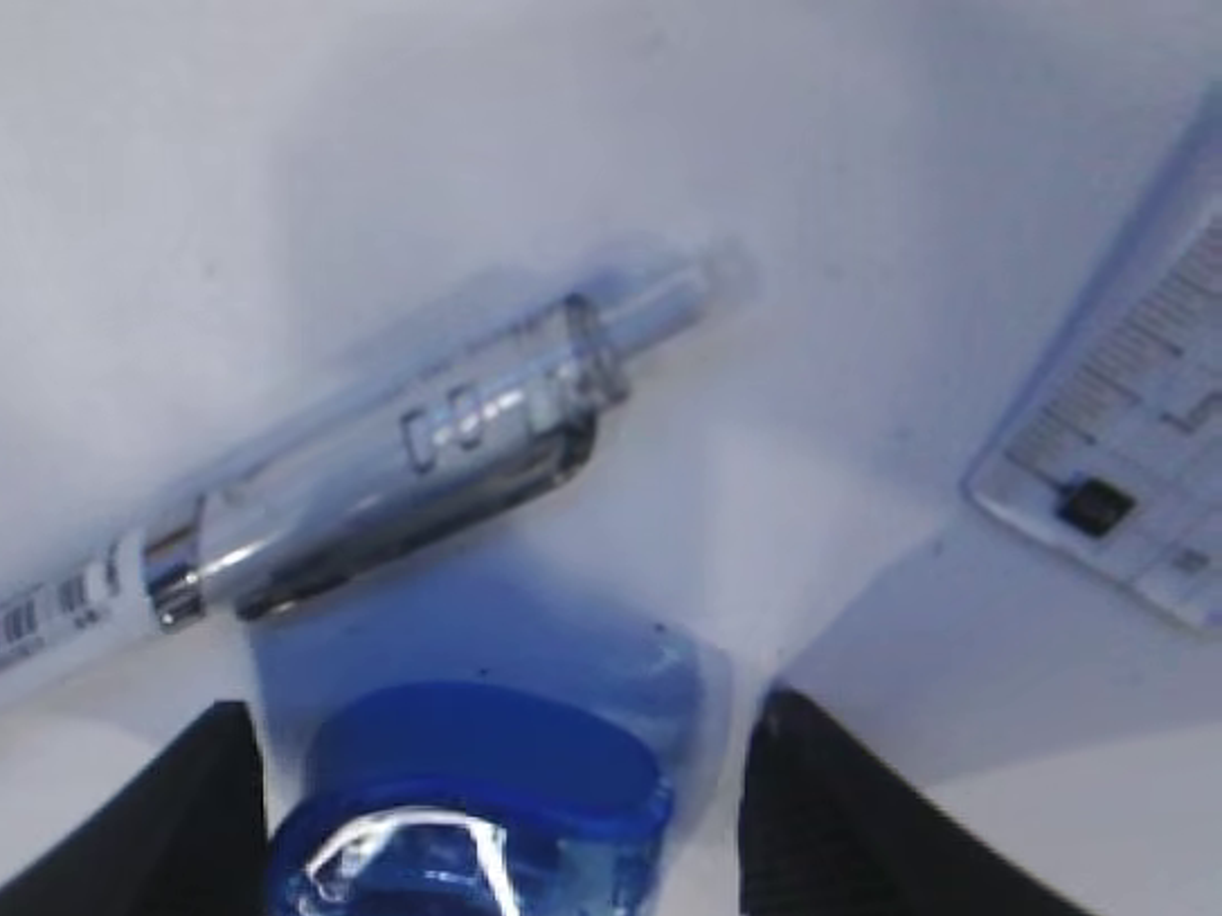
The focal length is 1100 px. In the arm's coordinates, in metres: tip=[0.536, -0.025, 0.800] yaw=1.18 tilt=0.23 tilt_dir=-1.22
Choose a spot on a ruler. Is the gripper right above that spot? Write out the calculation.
Ruler: pixel (1133, 430)
Going straight down, the gripper lands at: (495, 729)
Offset right in the picture ≈ 0.055 m
Offset up in the picture ≈ 0.040 m
Picture right, in the arm's axes = (cos(yaw), sin(yaw)) = (cos(1.18), sin(1.18)) = (0.381, 0.925)
Picture up, in the arm's axes = (-sin(yaw), cos(yaw)) = (-0.925, 0.381)
Move = offset right · picture right + offset up · picture up = 0.055 · (0.381, 0.925) + 0.040 · (-0.925, 0.381) = (-0.016, 0.066) m
Goal = tip + move = (0.536, -0.025) + (-0.016, 0.066) = (0.520, 0.041) m
Distance to move = √((-0.016)² + 0.066²) = 0.068 m
Lined up (within 0.02 m)? 0.068 ≥ 0.02, so no
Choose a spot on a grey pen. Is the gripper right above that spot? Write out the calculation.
Grey pen: pixel (302, 530)
Going straight down, the gripper lands at: (495, 729)
Offset right in the picture ≈ -0.019 m
Offset up in the picture ≈ 0.028 m
Picture right, in the arm's axes = (cos(yaw), sin(yaw)) = (cos(1.18), sin(1.18)) = (0.381, 0.925)
Picture up, in the arm's axes = (-sin(yaw), cos(yaw)) = (-0.925, 0.381)
Move = offset right · picture right + offset up · picture up = -0.019 · (0.381, 0.925) + 0.028 · (-0.925, 0.381) = (-0.033, -0.007) m
Goal = tip + move = (0.536, -0.025) + (-0.033, -0.007) = (0.503, -0.032) m
Distance to move = √((-0.033)² + (-0.007)²) = 0.034 m
Lined up (within 0.02 m)? 0.034 ≥ 0.02, so no
